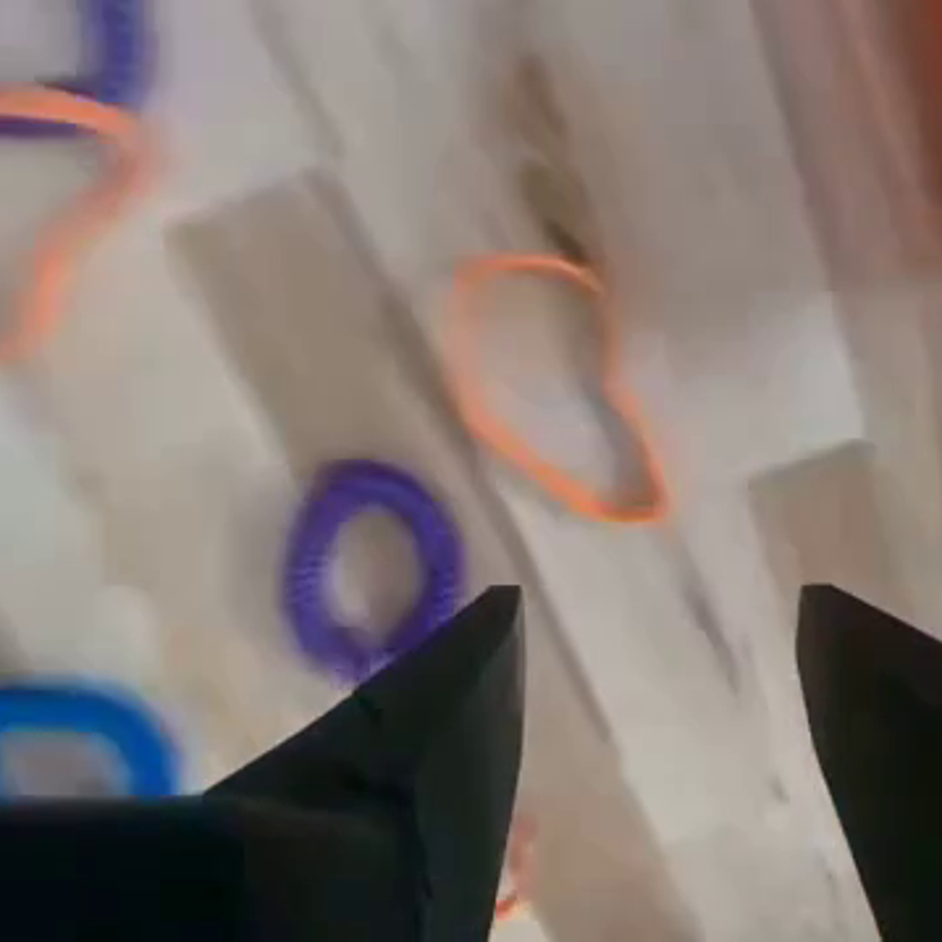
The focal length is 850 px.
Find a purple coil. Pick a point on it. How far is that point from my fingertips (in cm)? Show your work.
Where the fingertips would meet: pixel (679, 613), depth ≈ 10.9 cm
Purple coil: pixel (360, 484), depth ≈ 19.7 cm
Ahead = object depth − fingertip depth = 19.7 − 10.9 = 8.8 cm
Right of the fingertips ≈ -6.5 cm
Down from the fingertips ≈ -1.5 cm
Distance = √(ahead² + right² + down²) = √(8.8² + (-6.5)² + (-1.5)²) = 11.0 cm
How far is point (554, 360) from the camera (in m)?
0.195
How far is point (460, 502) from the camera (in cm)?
20.6
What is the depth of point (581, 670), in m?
0.225
